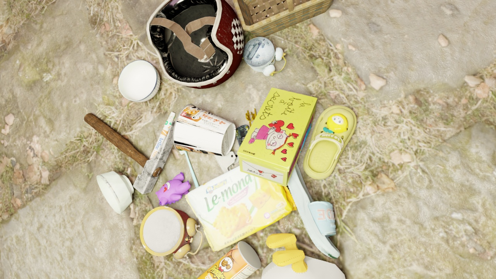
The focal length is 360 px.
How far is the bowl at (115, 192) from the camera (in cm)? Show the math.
Edge pixels: (98, 174), (121, 213)
Physical span across the view ≈ 11.8 cm
Span in the image = √((121 − 98)² + (213 − 174)²) = 45 px
Depth = focal length × physical span ÷ span in the image = 360 × 11.8 ÷ 45 = 94.4 cm
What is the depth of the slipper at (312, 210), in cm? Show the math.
Edge pixels: (296, 164), (336, 258)
Physical span across the view ≈ 23.5 cm
Span in the image = √((336 − 296)² + (258 − 164)²) = 102 px
Depth = focal length × physical span ÷ span in the image = 360 × 23.5 ÷ 102 = 82.9 cm
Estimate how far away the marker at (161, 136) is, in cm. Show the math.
Edge pixels: (173, 112), (153, 158)
Physical span across the view ≈ 13.9 cm
Span in the image = √((173 − 153)² + (158 − 112)²) = 50 px
Depth = focal length × physical span ÷ span in the image = 360 × 13.9 ÷ 50 = 100.1 cm
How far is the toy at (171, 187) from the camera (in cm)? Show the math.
Edge pixels: (159, 203), (189, 181)
Physical span across the view ≈ 9.5 cm
Span in the image = √((189 − 159)² + (203 − 181)²) = 37 px
Depth = focal length × physical span ÷ span in the image = 360 × 9.5 ÷ 37 = 92.4 cm
